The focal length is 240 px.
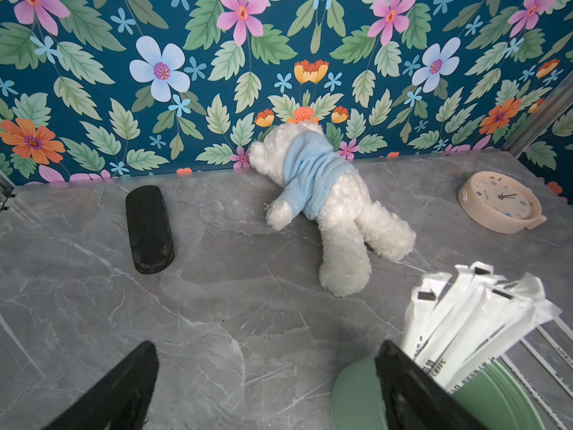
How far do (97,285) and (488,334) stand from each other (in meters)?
0.447

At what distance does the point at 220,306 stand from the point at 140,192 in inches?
9.35

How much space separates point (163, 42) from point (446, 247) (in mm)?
568

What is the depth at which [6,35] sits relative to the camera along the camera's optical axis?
29.4 cm

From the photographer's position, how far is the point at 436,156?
63.4cm

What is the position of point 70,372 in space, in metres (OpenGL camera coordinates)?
(-0.263, -0.180, -0.274)

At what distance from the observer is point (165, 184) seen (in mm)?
468

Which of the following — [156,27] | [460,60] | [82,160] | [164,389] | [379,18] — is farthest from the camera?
[460,60]

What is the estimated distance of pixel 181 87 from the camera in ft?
1.271

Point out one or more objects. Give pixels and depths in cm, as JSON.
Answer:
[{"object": "round pinkish plastic clock", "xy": [501, 203], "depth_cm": 50.1}, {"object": "wrappers", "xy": [459, 327], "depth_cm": 17.1}, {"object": "fluffy white bear", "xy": [329, 202], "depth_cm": 37.4}, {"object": "oblong black case", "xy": [149, 229], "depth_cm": 36.4}]

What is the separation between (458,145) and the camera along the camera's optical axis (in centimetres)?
63.4

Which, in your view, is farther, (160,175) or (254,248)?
(160,175)

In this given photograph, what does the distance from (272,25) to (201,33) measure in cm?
10.6

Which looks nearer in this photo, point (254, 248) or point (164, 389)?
point (164, 389)

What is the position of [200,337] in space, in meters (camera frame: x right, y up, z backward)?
(-0.117, -0.155, -0.316)

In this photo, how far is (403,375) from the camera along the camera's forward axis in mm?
80

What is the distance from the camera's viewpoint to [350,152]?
0.565m

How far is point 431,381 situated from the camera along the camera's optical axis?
74mm
